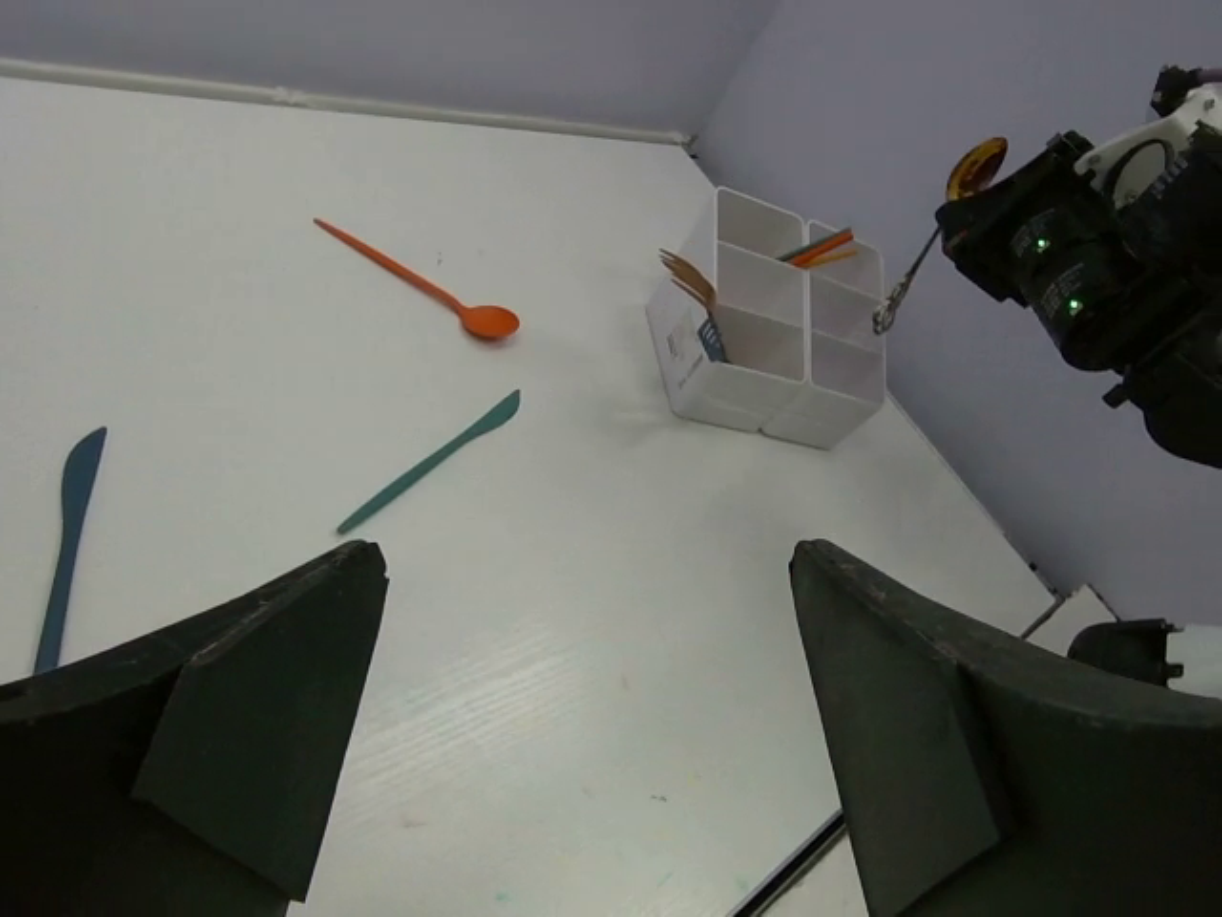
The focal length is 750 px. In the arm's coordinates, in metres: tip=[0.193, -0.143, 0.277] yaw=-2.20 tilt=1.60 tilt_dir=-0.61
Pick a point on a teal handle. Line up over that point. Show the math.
Teal handle: pixel (510, 402)
Going straight down, the gripper lands at: (336, 859)
Offset right in the image ≈ 0.052 m
Offset up in the image ≈ 0.316 m
Image right, in the arm's axes = (cos(yaw), sin(yaw)) = (cos(-2.20), sin(-2.20)) = (-0.589, -0.808)
Image up, in the arm's axes = (-sin(yaw), cos(yaw)) = (0.808, -0.589)
Move = offset right * image right + offset up * image up = 0.052 * (-0.589, -0.808) + 0.316 * (0.808, -0.589) = (0.225, -0.228) m
New position = tip + move = (0.193, -0.143) + (0.225, -0.228) = (0.418, -0.371) m
Distance to move = sqrt(0.225^2 + (-0.228)^2) = 0.320 m
Lined up already (within 0.02 m)? 0.320 >= 0.02, so no
